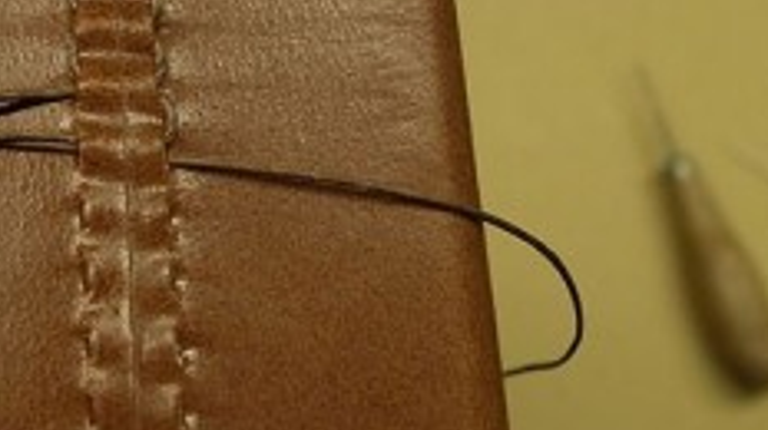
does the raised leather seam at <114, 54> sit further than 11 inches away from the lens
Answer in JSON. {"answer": true}
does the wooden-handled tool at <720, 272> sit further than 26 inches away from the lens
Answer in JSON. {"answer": true}
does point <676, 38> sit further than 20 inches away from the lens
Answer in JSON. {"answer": true}
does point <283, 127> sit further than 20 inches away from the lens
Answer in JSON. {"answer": true}
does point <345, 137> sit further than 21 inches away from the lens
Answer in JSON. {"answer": true}
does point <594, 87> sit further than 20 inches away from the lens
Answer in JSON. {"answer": true}
